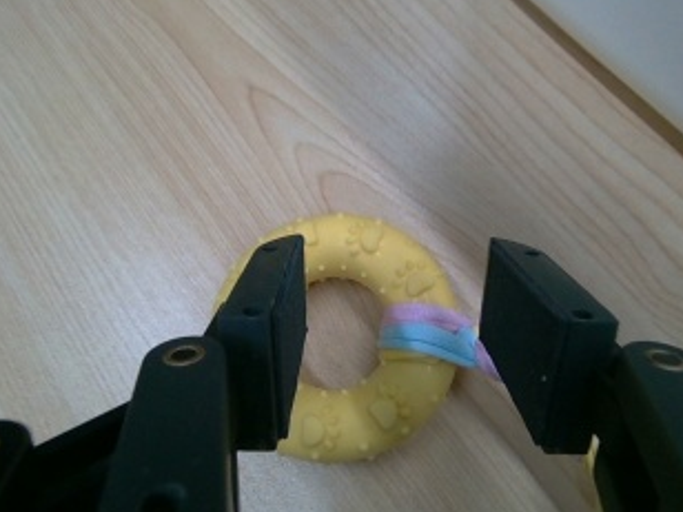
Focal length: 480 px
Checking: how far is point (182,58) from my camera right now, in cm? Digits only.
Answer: 18.5
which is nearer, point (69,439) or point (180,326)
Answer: point (69,439)
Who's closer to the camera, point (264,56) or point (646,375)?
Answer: point (646,375)
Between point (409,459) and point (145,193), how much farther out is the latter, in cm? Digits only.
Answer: 3.6
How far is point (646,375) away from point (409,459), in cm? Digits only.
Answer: 8.3
